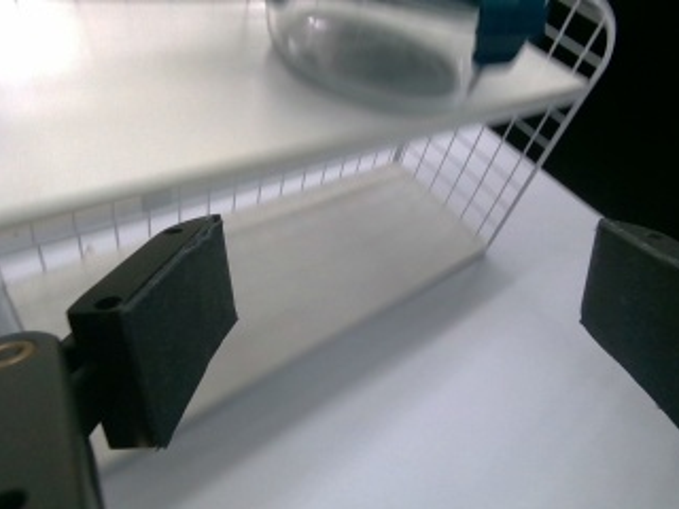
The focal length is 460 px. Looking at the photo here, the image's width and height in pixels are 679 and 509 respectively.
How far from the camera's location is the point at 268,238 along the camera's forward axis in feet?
1.370

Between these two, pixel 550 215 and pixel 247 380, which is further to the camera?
pixel 550 215

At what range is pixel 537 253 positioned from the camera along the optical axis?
51.2 cm

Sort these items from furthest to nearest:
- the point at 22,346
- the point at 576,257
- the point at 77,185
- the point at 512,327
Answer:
the point at 576,257
the point at 512,327
the point at 77,185
the point at 22,346

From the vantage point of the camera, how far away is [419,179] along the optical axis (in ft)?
1.806

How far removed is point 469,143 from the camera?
64.0 centimetres

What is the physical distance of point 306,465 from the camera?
30.6cm

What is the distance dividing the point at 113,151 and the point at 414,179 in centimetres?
39.8

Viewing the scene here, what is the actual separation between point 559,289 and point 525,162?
24.4 centimetres

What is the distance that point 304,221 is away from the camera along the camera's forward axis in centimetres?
44.1

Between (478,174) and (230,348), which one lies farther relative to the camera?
(478,174)

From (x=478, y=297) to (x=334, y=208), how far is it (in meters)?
0.168

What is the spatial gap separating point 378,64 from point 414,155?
1.114 ft

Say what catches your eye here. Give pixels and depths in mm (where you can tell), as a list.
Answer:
- rack (141, 128): 186 mm
- round container (374, 54)

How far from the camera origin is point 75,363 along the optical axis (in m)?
0.074

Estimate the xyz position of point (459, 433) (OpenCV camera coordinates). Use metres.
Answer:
(0.092, 0.137, 0.344)

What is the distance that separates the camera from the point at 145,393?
0.246 ft

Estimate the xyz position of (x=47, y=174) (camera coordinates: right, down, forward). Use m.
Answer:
(-0.097, -0.027, 0.161)
